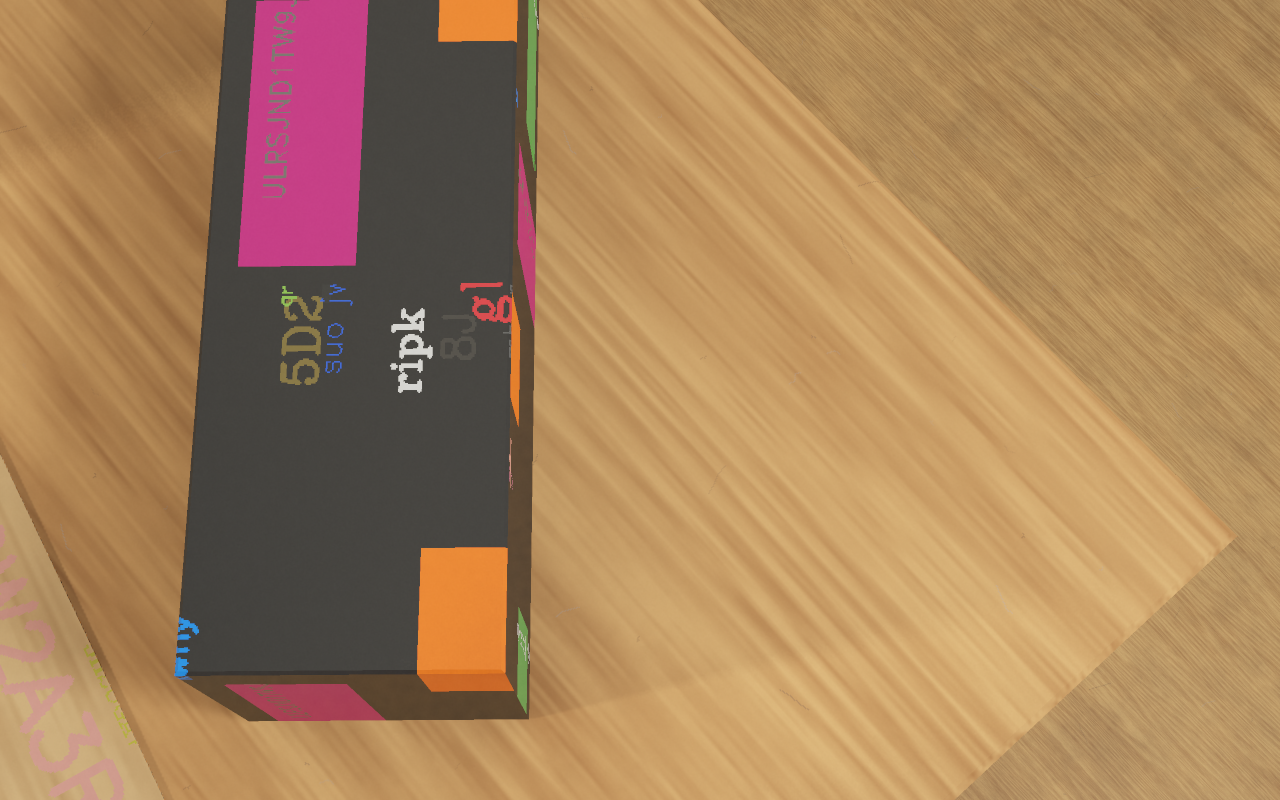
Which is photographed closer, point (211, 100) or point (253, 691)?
point (253, 691)

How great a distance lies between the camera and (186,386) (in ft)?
1.53

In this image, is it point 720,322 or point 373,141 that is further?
point 720,322

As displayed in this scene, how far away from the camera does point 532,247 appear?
0.46 meters

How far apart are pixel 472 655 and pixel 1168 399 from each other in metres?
1.12

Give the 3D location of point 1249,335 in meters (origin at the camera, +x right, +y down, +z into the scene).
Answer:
(0.489, -0.052, 1.414)

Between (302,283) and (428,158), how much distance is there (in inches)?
1.62

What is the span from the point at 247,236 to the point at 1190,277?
3.810 ft

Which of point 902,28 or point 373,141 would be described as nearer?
point 373,141

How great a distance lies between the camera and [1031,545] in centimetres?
45.0

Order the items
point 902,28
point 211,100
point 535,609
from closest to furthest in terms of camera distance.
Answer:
1. point 535,609
2. point 211,100
3. point 902,28

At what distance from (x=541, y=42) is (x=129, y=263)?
12.9 centimetres

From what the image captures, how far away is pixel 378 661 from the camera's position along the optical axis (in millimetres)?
371

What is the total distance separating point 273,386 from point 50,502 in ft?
0.34

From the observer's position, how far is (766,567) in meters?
0.45

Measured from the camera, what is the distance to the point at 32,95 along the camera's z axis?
49.3cm

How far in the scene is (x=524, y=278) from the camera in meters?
0.43

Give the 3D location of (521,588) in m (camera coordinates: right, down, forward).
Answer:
(-0.028, 0.045, 0.416)

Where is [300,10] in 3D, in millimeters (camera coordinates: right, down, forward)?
(-81, -93, 419)

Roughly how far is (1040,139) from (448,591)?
1185mm

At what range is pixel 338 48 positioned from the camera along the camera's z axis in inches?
16.37

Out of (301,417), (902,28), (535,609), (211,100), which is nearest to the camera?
(301,417)

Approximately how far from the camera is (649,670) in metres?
0.44
